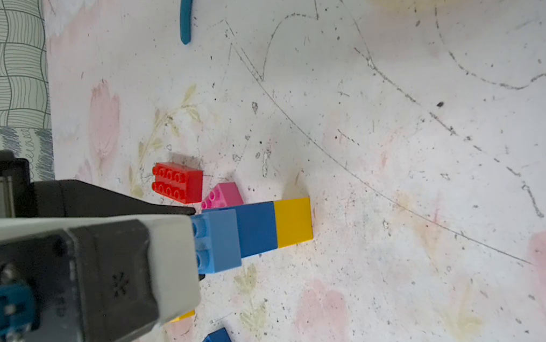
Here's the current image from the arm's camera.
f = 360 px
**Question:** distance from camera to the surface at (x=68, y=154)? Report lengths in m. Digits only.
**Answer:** 0.690

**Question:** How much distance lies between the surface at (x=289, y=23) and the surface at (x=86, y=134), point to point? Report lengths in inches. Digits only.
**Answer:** 17.8

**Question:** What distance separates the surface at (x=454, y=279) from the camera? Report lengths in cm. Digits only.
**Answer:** 20.2

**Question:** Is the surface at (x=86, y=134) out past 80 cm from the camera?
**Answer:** no

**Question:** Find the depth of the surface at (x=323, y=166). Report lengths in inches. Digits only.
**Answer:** 10.8

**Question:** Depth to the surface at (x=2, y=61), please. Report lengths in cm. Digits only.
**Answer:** 74.0

